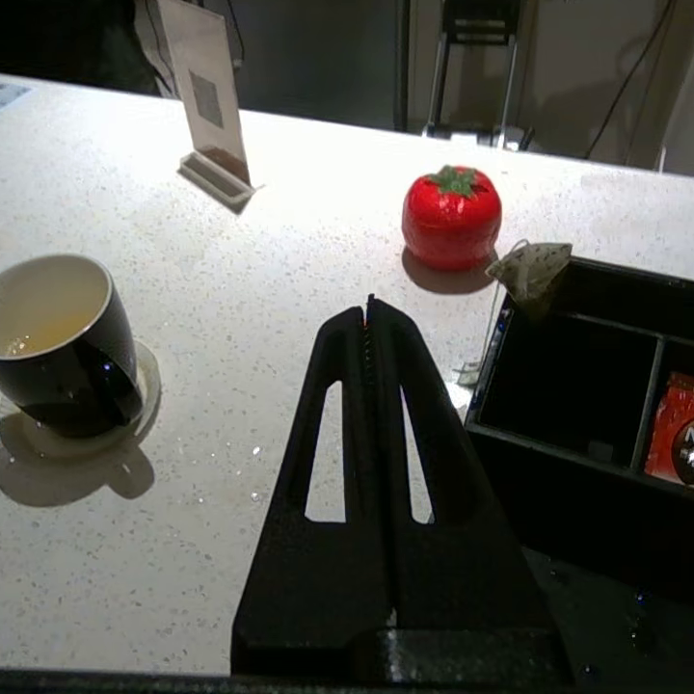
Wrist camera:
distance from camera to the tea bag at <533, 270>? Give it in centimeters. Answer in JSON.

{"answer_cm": 32}

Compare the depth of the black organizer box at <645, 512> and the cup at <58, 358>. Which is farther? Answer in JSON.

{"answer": "cup"}

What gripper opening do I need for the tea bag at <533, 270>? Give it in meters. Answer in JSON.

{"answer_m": 0.04}

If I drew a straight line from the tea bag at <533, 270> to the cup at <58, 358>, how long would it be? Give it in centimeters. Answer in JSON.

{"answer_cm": 26}

